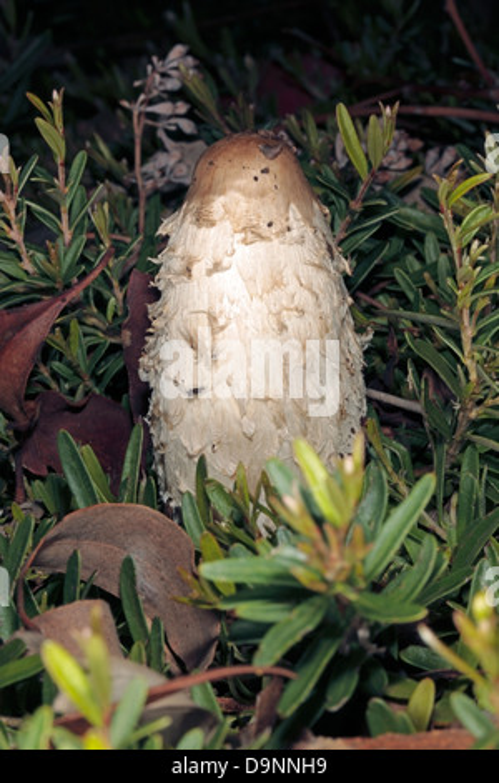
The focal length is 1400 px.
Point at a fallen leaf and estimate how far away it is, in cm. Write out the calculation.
Pixel: (148, 562)
Edge pixels: (70, 513), (217, 635)
Span in pixels = sqrt((217 - 70)**2 + (635 - 513)**2) = 191 px
Physical span ~ 5.2 cm
Depth = focal length * physical span / span in pixels = 1400 * 5.2 / 191 = 38.1 cm
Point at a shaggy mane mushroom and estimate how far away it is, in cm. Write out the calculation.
Pixel: (248, 322)
Edge pixels: (251, 482), (261, 132)
Span in pixels = sqrt((261 - 251)**2 + (482 - 132)**2) = 350 px
Physical span ~ 10.2 cm
Depth = focal length * physical span / span in pixels = 1400 * 10.2 / 350 = 40.8 cm
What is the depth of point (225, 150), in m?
0.405
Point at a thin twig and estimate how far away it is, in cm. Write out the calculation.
Pixel: (395, 400)
Edge pixels: (366, 390), (423, 412)
Span in pixels = sqrt((423 - 366)**2 + (412 - 390)**2) = 61 px
Physical span ~ 2.0 cm
Depth = focal length * physical span / span in pixels = 1400 * 2.0 / 61 = 45.9 cm
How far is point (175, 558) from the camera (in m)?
0.382
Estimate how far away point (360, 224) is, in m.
0.466
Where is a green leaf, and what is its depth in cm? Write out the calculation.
Pixel: (398, 527)
Edge pixels: (366, 577), (433, 475)
Span in pixels = sqrt((433 - 366)**2 + (577 - 475)**2) = 122 px
Physical span ~ 2.8 cm
Depth = focal length * physical span / span in pixels = 1400 * 2.8 / 122 = 32.1 cm
